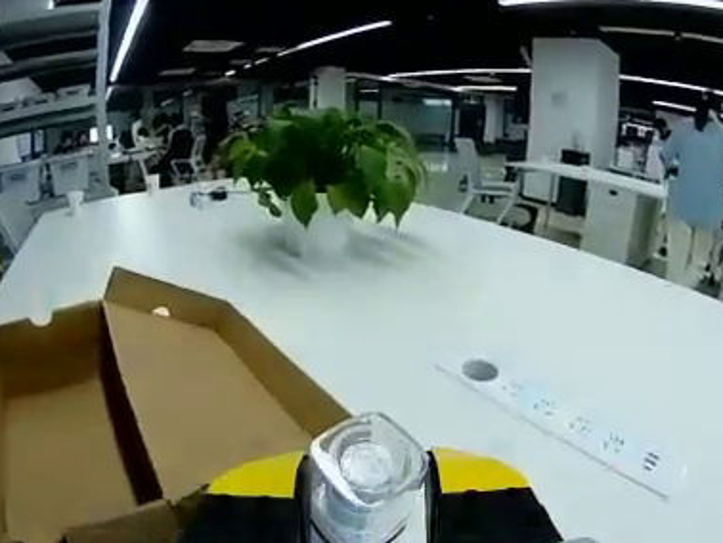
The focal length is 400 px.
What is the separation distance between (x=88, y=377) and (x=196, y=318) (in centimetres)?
15.0

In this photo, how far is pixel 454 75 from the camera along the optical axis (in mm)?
5534

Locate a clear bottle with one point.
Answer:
(366, 498)

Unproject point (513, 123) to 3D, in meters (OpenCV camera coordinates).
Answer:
(2.264, -2.228, 5.459)

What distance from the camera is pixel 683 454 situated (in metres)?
0.263

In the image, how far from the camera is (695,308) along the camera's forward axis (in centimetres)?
55.0

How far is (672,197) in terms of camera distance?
1.944 m

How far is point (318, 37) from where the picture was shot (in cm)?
528.7

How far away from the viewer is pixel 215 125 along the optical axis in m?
5.720

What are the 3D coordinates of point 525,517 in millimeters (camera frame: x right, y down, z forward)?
(34, 51, 68)

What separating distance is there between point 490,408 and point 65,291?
0.704 meters

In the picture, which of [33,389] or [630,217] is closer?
[33,389]

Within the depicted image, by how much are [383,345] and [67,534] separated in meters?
0.392

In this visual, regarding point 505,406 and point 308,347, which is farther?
point 308,347

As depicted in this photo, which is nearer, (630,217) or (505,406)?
(505,406)

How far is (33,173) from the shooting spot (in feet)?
5.624

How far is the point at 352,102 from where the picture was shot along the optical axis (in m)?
5.847

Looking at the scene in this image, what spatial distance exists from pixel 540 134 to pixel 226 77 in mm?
4934
